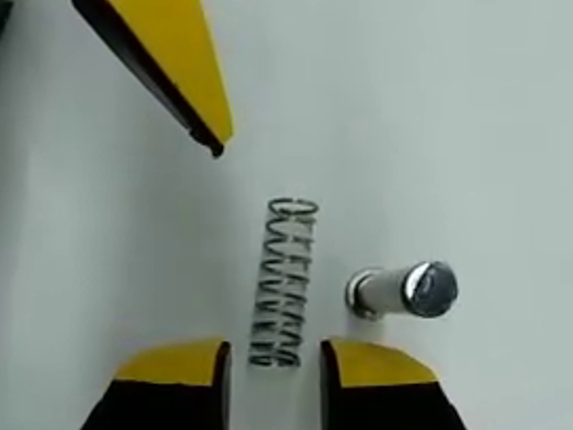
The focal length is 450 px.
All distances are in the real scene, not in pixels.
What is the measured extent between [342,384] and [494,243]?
9.1cm

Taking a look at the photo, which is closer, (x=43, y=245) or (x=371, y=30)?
(x=43, y=245)

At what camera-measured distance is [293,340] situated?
13.8 cm

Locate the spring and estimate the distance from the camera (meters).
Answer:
[285, 279], 0.142 meters

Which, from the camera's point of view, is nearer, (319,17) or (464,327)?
(464,327)

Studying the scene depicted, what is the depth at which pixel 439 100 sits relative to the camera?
0.157 metres

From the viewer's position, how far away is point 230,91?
155 millimetres

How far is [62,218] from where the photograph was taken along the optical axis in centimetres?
14.4

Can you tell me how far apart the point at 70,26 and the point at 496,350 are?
20.8 centimetres

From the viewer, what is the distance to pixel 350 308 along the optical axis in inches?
5.53

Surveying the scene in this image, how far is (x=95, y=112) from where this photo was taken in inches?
6.00

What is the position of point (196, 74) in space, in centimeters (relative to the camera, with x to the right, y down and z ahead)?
(-1.8, -2.7, 8.4)

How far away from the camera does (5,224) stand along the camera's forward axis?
0.143 m

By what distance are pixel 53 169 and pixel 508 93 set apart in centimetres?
17.8

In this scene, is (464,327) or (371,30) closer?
(464,327)

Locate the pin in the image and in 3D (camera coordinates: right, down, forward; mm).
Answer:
(405, 289), at (24, 16, 88)

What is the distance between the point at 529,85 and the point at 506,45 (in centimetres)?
2.0

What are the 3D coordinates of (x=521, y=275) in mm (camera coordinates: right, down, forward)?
(84, 24, 144)

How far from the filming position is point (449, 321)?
14.0cm
